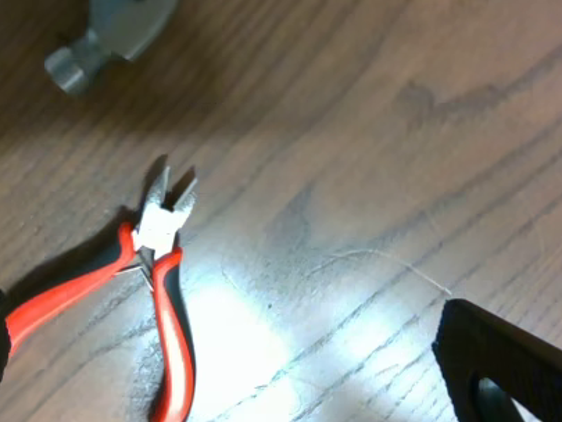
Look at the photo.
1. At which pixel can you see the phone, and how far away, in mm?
This image doesn't seem to have a phone in it.
